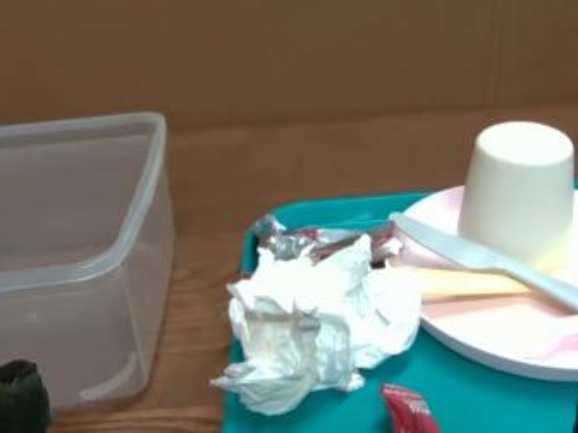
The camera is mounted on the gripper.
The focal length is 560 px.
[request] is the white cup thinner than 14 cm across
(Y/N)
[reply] Y.
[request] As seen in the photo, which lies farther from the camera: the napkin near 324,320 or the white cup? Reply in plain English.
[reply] Of the napkin near 324,320 and the white cup, the one sitting further away is the white cup.
